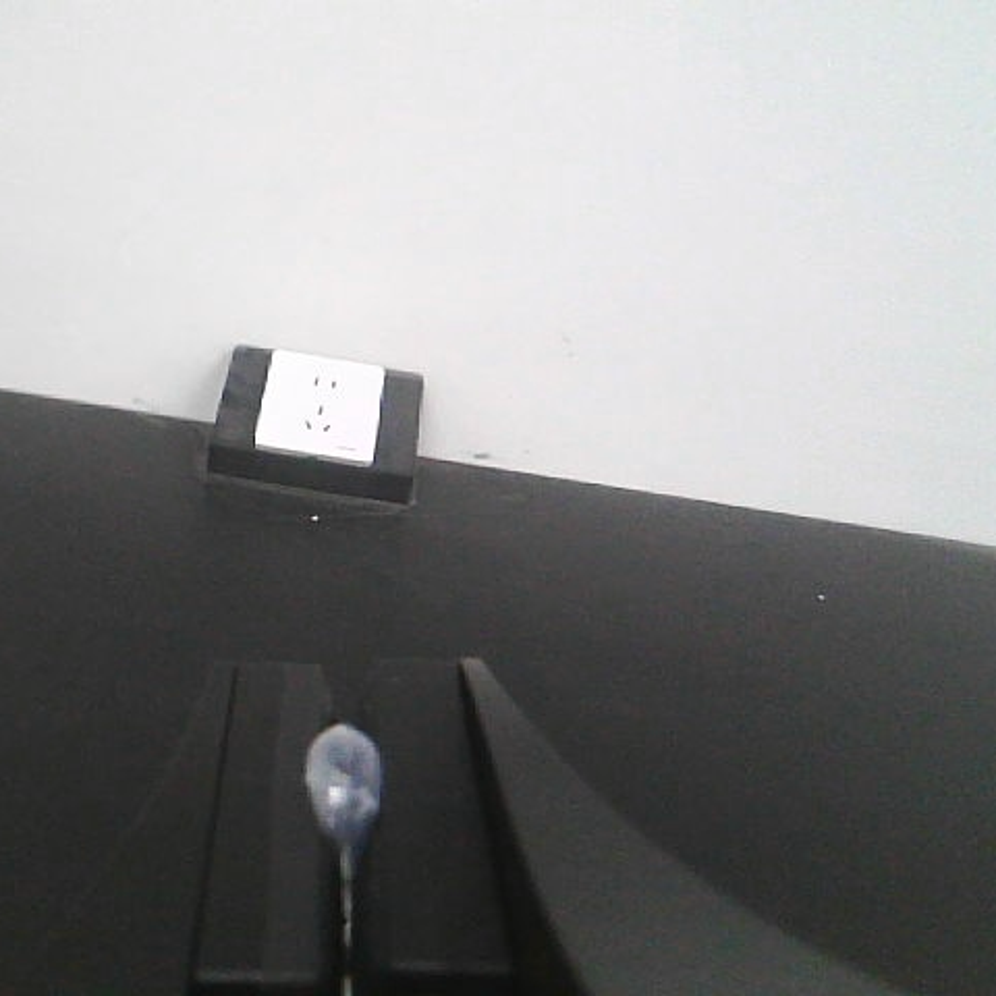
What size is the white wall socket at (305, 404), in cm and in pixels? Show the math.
Real span ≈ 8.6 cm
Endpoints: (262, 398), (379, 416)
Span in the image = √((379 − 262)² + (416 − 398)²) = 118 px
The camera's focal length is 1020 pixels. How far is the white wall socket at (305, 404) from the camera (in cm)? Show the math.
Depth = focal length × real span ÷ span in the image = 1020 × 8.6 ÷ 118 = 74.3 cm
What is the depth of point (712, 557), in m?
0.73
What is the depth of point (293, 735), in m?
0.10
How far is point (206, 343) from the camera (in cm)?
78.2
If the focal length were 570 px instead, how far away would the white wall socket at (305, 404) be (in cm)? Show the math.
Depth = focal length × real span ÷ span in the image = 570 × 8.6 ÷ 118 = 41.5 cm
